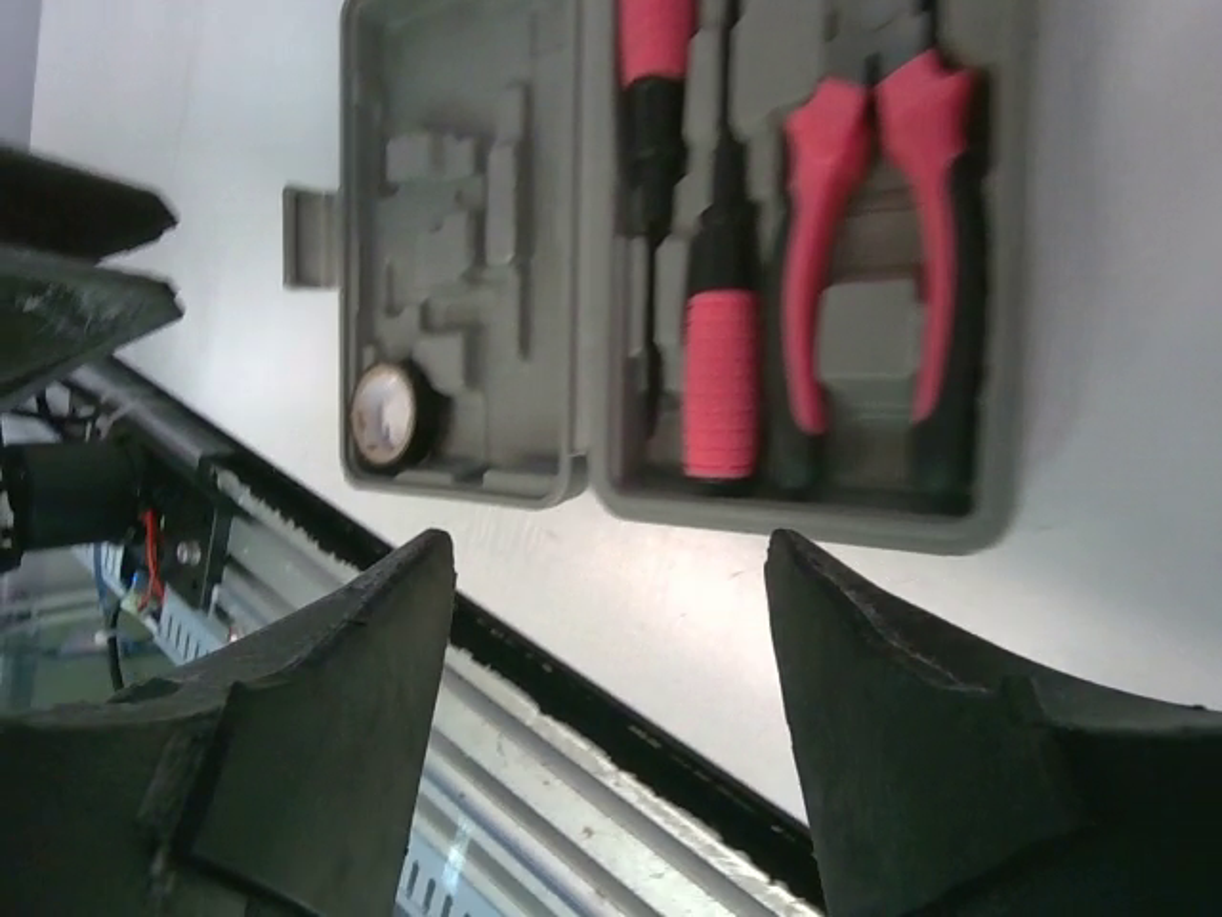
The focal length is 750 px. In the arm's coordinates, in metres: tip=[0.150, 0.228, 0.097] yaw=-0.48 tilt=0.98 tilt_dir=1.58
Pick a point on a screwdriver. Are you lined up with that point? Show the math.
Screwdriver: at (722, 258)
Spot straight below the gripper: (751, 505)
Gap right in the picture: about -0.012 m
Gap up in the picture: about 0.069 m
Picture right, in the arm's axes = (cos(yaw), sin(yaw)) = (cos(-0.48), sin(-0.48)) = (0.887, -0.462)
Picture up, in the arm's axes = (-sin(yaw), cos(yaw)) = (0.462, 0.887)
Move = gap right * picture right + gap up * picture up = -0.012 * (0.887, -0.462) + 0.069 * (0.462, 0.887) = (0.021, 0.067) m
Target = tip + move = (0.150, 0.228) + (0.021, 0.067) = (0.171, 0.295) m
Length of the move = sqrt(0.021^2 + 0.067^2) = 0.070 m
Lined up (within 0.02 m)? 0.070 >= 0.02, so no
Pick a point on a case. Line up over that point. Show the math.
Case: at (489, 258)
Spot straight below the gripper: (751, 505)
Gap right in the picture: about -0.107 m
Gap up in the picture: about 0.081 m
Picture right, in the arm's axes = (cos(yaw), sin(yaw)) = (cos(-0.48), sin(-0.48)) = (0.887, -0.462)
Picture up, in the arm's axes = (-sin(yaw), cos(yaw)) = (0.462, 0.887)
Move = gap right * picture right + gap up * picture up = -0.107 * (0.887, -0.462) + 0.081 * (0.462, 0.887) = (-0.057, 0.121) m
Target = tip + move = (0.150, 0.228) + (-0.057, 0.121) = (0.093, 0.349) m
Length of the move = sqrt((-0.057)^2 + 0.121^2) = 0.134 m
Lined up before the move (within 0.02 m)? 0.134 >= 0.02, so no
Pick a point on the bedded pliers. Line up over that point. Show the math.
Bedded pliers: at (892, 86)
Spot straight below the gripper: (751, 505)
Gap right in the picture: about 0.034 m
Gap up in the picture: about 0.106 m
Picture right, in the arm's axes = (cos(yaw), sin(yaw)) = (cos(-0.48), sin(-0.48)) = (0.887, -0.462)
Picture up, in the arm's axes = (-sin(yaw), cos(yaw)) = (0.462, 0.887)
Move = gap right * picture right + gap up * picture up = 0.034 * (0.887, -0.462) + 0.106 * (0.462, 0.887) = (0.079, 0.078) m
Target = tip + move = (0.150, 0.228) + (0.079, 0.078) = (0.229, 0.306) m
Length of the move = sqrt(0.079^2 + 0.078^2) = 0.111 m
Lined up before the move (within 0.02 m)? 0.111 >= 0.02, so no
